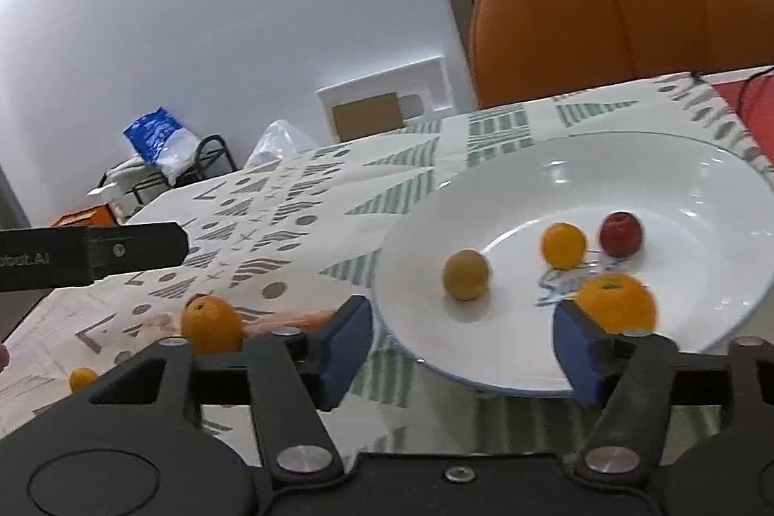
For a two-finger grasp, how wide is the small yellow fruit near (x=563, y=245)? About 25 mm
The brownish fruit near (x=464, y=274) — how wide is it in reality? About 25 mm
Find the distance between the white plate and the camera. About 271 mm
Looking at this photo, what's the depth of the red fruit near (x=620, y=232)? About 266 mm
